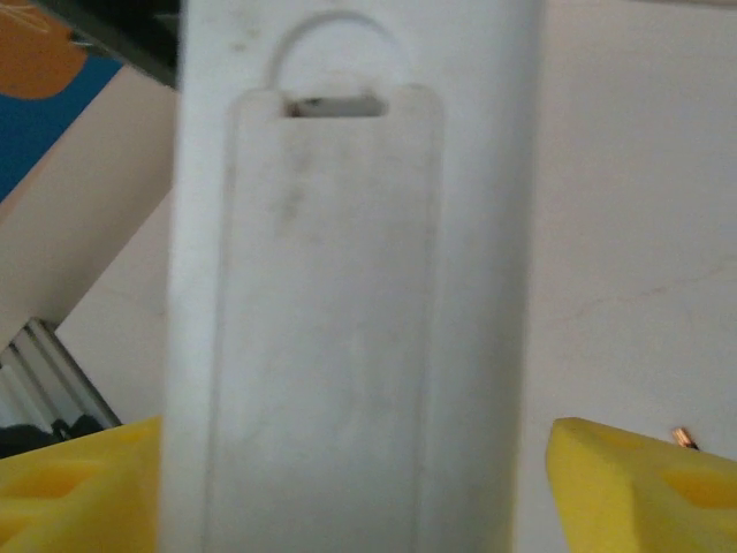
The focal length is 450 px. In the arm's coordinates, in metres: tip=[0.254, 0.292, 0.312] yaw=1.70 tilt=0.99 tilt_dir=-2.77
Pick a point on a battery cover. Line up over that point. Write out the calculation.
Battery cover: at (335, 347)
Where the gripper would land: (372, 438)
Gap right in the image ≈ 0.013 m (as if seen from straight overhead; perspective puts the point's pixel left of the landing spot)
Gap up in the image ≈ 0.003 m
Image right, in the arm's axes = (cos(yaw), sin(yaw)) = (cos(1.70), sin(1.70)) = (-0.129, 0.992)
Image up, in the arm's axes = (-sin(yaw), cos(yaw)) = (-0.992, -0.129)
Move = gap right × image right + gap up × image up = 0.013 × (-0.129, 0.992) + 0.003 × (-0.992, -0.129) = (-0.005, 0.013) m
Goal = tip + move = (0.254, 0.292) + (-0.005, 0.013) = (0.249, 0.305) m
Distance to move = √((-0.005)² + 0.013²) = 0.014 m
Lined up to begin with (within 0.02 m)? 0.014 < 0.02, so yes
